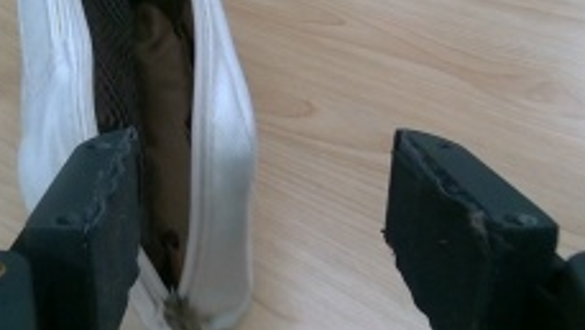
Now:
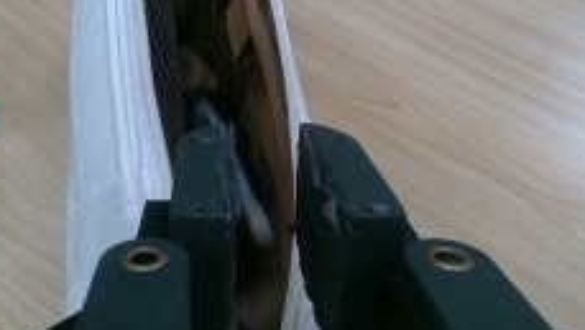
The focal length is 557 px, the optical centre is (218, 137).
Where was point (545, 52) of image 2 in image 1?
out of view
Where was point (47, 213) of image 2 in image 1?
hidden
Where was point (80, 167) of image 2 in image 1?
[26, 59]
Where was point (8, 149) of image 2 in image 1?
out of view
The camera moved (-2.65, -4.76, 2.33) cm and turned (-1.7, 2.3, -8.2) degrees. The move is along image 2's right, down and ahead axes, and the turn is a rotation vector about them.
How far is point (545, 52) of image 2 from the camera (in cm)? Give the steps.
In image 1: out of view, so can't triangulate
Depth by eye ≈ 30.3 cm
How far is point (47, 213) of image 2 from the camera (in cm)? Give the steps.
In image 1: hidden, so can't triangulate
Depth by eye ≈ 25.8 cm
